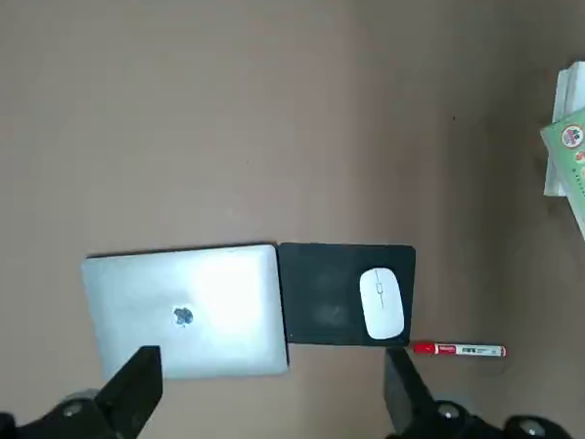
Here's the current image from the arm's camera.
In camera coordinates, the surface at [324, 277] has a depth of 580 millimeters.
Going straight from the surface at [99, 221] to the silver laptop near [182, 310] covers 188 millimeters.
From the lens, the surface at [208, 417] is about 627 millimeters away.
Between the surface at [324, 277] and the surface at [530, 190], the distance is 328 millimeters.
